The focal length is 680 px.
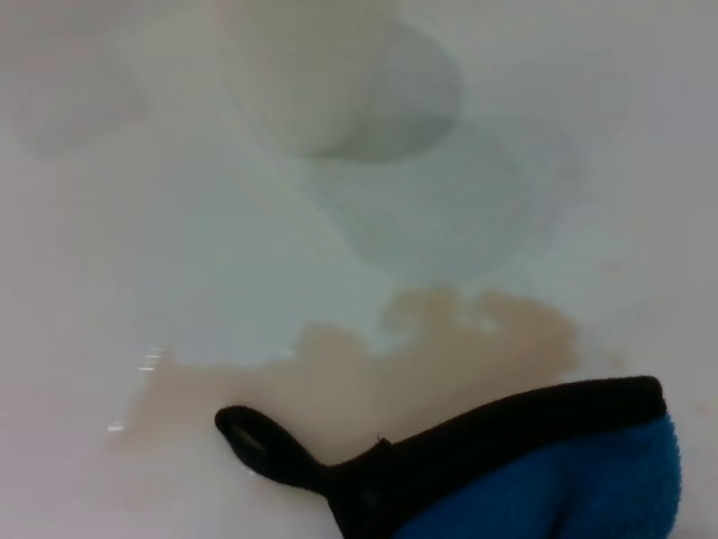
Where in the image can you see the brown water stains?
(449, 343)

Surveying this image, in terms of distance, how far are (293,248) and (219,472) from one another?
0.080 m

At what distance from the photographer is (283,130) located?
0.266m

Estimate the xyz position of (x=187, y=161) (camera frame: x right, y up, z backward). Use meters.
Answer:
(-0.067, 0.041, -0.255)

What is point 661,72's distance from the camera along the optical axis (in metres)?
0.298

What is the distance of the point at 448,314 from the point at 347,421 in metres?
0.052

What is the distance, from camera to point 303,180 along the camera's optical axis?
256mm

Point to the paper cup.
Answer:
(327,79)

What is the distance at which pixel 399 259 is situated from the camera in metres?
0.243

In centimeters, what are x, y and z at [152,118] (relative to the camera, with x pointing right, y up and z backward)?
(-8.3, 5.9, -26.3)

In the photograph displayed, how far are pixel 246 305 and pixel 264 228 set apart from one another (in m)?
0.031

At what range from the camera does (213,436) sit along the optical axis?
0.208 m

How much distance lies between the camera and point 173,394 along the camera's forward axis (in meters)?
0.213

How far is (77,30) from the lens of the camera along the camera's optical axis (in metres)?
0.280

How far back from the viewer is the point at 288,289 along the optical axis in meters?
0.234

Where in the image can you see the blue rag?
(561,489)

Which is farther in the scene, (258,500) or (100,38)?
(100,38)

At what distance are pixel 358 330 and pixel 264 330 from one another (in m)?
0.031
